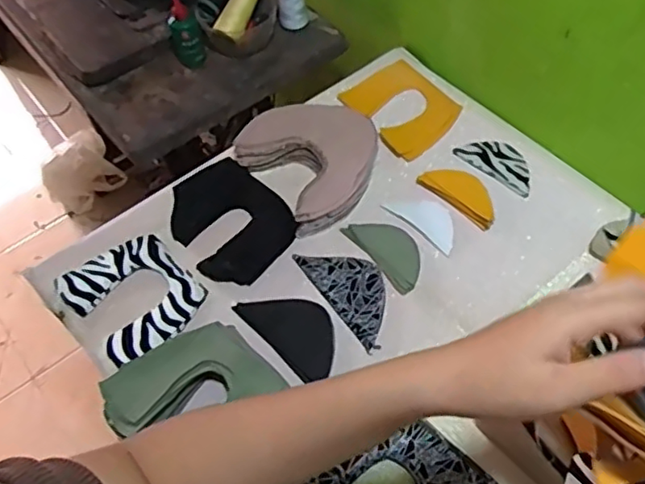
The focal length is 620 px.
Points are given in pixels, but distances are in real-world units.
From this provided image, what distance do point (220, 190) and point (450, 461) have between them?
0.427m

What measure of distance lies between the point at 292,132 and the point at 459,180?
0.741 feet

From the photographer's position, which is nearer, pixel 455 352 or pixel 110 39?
pixel 455 352

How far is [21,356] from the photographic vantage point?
1.506m

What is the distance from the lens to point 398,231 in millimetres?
755

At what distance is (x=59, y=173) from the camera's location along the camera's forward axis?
163.5cm

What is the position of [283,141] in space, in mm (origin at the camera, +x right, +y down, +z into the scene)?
(-51, -131, 812)

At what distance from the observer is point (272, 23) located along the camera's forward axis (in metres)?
0.952

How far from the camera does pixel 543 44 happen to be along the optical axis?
719mm

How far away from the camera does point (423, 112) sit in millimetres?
852

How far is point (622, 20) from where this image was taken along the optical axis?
24.22 inches

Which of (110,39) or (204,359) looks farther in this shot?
(110,39)

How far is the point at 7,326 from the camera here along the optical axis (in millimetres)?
1536

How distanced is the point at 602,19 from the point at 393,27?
1.180ft

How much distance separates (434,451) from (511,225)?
0.297 m

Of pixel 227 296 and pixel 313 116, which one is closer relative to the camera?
pixel 227 296

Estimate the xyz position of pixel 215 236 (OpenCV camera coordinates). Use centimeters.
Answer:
(-13.3, -0.7, 77.9)

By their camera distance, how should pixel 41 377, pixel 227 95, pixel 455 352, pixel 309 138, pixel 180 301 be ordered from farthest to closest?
pixel 41 377, pixel 227 95, pixel 309 138, pixel 180 301, pixel 455 352

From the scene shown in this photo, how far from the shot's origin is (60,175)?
5.367ft

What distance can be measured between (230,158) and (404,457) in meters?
0.432

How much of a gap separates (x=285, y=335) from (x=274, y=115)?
11.84 inches

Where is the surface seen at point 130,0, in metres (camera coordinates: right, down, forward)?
(-0.311, -0.392, 1.020)

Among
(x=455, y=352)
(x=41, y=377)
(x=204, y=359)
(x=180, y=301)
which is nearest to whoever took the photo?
(x=455, y=352)
